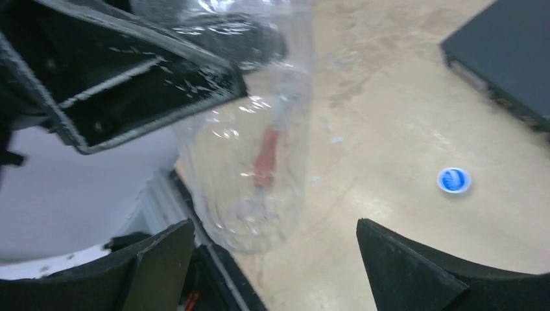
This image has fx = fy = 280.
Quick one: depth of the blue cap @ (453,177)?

About 30.2 centimeters.

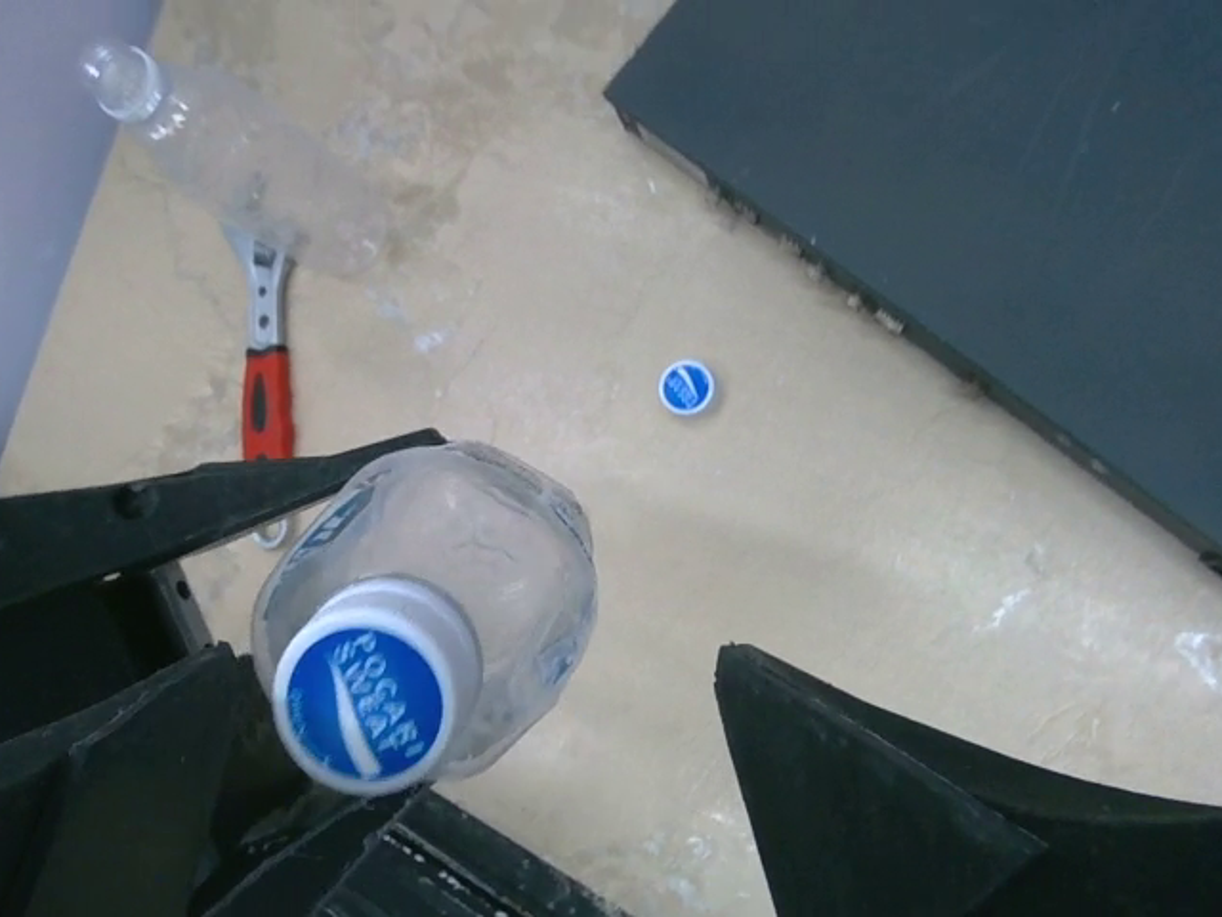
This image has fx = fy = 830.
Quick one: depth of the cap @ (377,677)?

About 12.3 centimeters.

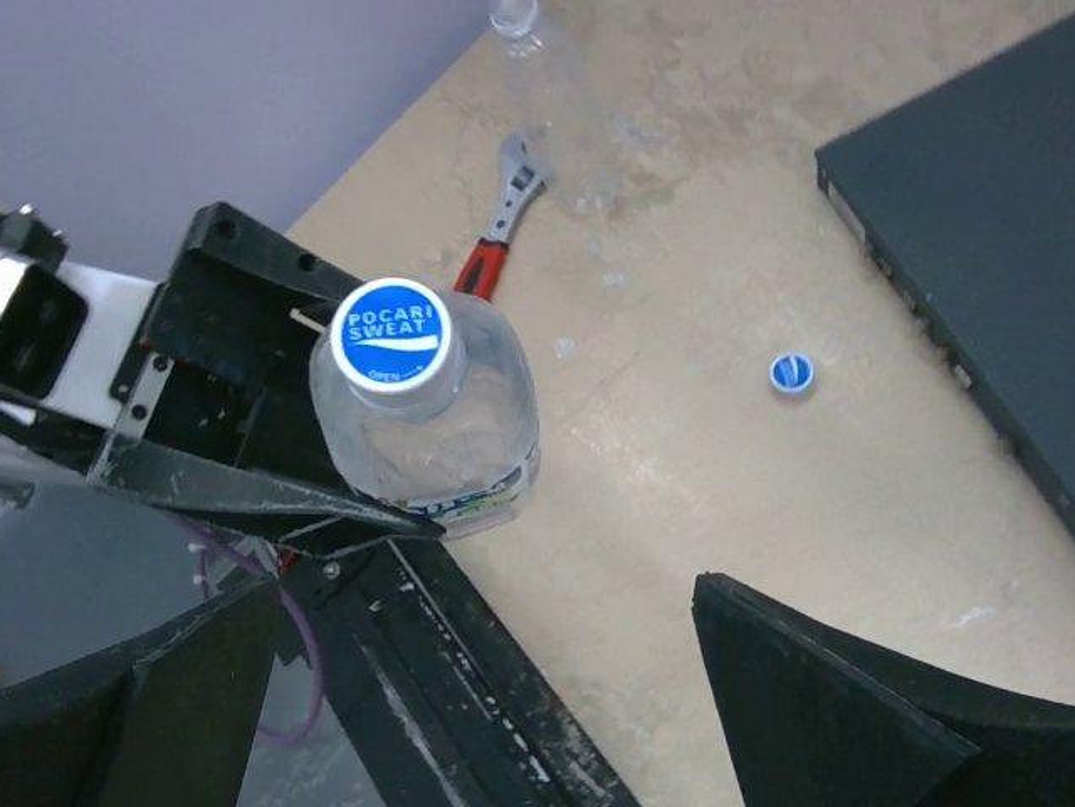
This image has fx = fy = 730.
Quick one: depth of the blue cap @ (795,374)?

About 50.9 centimeters.

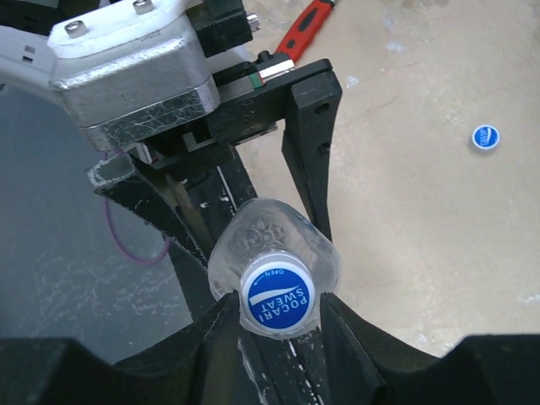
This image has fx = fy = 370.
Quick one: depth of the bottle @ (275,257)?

About 14.9 centimeters.

